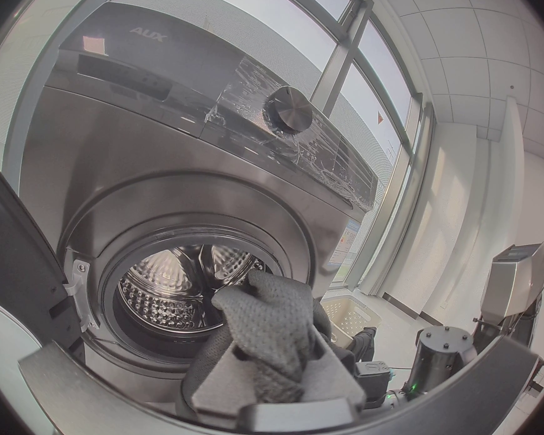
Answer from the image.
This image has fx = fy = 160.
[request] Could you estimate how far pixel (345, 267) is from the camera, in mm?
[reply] 1802 mm
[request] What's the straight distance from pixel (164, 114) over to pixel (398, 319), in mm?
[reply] 2379 mm
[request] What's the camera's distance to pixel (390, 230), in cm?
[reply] 171.8 cm
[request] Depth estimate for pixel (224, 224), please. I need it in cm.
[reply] 20.4 cm
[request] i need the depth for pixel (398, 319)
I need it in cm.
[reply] 138.1 cm
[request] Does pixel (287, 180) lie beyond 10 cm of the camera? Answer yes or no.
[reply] yes
